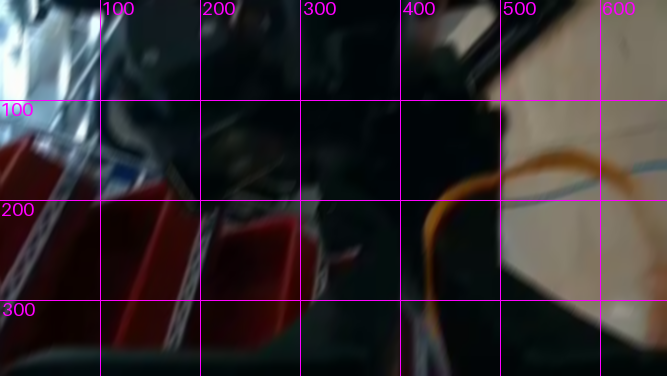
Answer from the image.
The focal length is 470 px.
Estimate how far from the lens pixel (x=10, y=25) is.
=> 299.7 cm
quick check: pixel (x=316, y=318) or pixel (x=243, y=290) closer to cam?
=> pixel (x=316, y=318)
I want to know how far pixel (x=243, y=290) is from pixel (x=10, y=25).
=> 267.3 cm
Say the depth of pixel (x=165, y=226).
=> 115.7 cm
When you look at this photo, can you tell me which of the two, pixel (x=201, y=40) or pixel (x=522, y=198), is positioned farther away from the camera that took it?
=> pixel (x=522, y=198)
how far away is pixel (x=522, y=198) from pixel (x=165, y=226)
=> 89.1 cm
